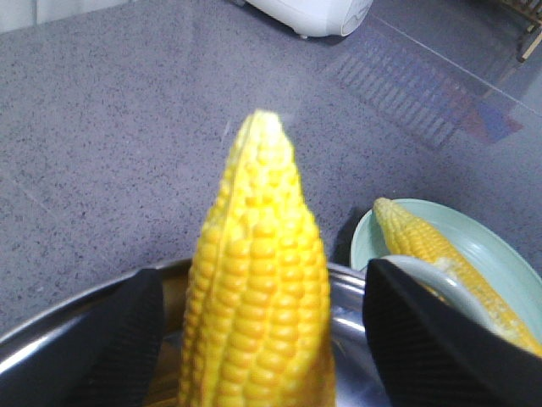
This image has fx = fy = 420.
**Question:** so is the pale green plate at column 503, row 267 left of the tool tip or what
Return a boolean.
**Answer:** False

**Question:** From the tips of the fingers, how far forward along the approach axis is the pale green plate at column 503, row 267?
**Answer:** 20.6 centimetres or so.

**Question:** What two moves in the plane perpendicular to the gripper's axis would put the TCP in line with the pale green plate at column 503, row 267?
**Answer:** It's 21.2 centimetres to the right and 12.7 centimetres down in the gripper's frame.

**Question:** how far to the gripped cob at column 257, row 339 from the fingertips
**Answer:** My estimate: 2.4 centimetres.

